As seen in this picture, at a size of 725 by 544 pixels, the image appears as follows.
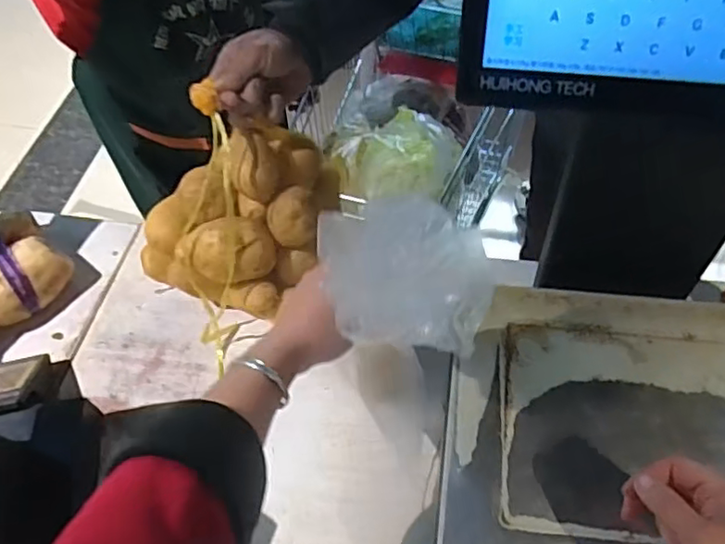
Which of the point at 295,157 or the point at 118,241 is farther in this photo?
the point at 118,241

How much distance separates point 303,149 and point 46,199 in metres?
1.561

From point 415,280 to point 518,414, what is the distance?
0.198 metres

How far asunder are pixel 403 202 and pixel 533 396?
249 mm

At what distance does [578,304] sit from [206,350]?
464 millimetres

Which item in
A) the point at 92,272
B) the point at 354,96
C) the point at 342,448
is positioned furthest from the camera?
the point at 354,96

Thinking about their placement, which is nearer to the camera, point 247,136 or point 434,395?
point 434,395

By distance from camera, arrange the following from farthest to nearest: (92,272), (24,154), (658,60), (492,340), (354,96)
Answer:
(24,154)
(354,96)
(92,272)
(492,340)
(658,60)

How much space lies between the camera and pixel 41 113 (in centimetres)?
205.5

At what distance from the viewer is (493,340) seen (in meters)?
0.580

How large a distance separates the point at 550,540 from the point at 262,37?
0.565 m

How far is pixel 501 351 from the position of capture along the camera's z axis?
571 millimetres

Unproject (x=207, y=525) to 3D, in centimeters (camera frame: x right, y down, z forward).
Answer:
(-8.8, 14.6, 34.5)

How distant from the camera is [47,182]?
6.636 ft

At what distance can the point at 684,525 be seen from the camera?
14.80 inches

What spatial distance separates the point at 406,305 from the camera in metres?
0.428

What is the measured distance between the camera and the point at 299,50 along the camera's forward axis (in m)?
0.677

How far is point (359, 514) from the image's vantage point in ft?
2.107

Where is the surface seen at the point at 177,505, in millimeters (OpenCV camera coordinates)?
(-103, 131, 338)

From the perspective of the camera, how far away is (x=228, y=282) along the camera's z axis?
0.728 m

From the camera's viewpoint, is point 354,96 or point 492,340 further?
point 354,96

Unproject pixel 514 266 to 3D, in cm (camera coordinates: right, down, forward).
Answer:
(23.6, -0.7, 92.5)

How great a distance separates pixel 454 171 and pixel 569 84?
63.5cm
